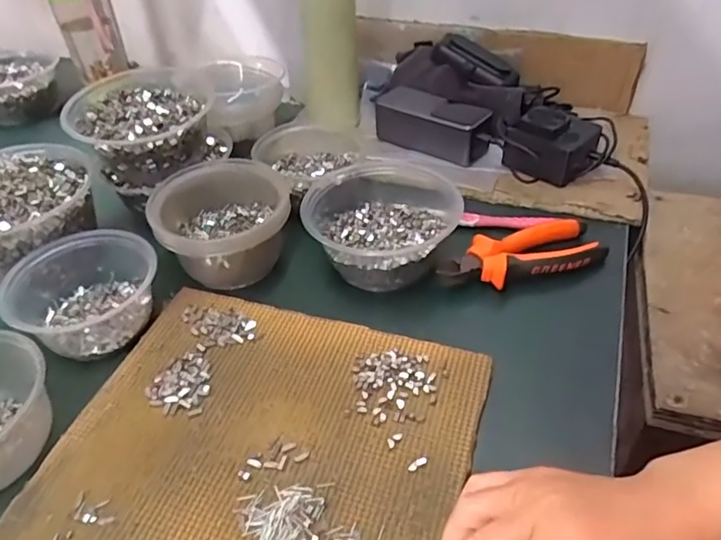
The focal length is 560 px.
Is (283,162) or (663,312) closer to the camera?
(663,312)

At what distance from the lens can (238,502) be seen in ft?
1.130

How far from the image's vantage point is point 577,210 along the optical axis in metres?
0.548

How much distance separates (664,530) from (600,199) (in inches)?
14.05

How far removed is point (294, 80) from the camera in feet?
2.481

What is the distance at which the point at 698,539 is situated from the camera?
0.276 metres

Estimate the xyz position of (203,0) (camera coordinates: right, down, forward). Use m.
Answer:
(-0.236, -0.405, 0.845)

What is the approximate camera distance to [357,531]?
32.5 cm

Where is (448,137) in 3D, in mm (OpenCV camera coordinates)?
(94, -142, 605)

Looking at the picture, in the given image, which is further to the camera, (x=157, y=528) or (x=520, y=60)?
(x=520, y=60)

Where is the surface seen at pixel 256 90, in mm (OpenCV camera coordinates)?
(-124, -215, 674)

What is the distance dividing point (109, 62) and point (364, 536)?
2.134 feet

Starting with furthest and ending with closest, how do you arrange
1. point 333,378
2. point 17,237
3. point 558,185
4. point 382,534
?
point 558,185 → point 17,237 → point 333,378 → point 382,534

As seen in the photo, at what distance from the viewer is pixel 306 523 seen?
331mm

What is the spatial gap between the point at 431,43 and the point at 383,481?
553 mm

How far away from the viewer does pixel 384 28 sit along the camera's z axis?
2.402ft

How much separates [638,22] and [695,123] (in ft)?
0.716

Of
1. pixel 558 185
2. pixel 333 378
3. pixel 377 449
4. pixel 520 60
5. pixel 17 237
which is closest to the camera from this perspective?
pixel 377 449

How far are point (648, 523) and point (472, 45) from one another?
21.74 inches

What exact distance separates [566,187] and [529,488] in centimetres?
35.5

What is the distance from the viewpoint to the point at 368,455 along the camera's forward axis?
0.364 m

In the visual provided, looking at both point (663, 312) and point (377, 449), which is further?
point (663, 312)

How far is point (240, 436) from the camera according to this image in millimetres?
378
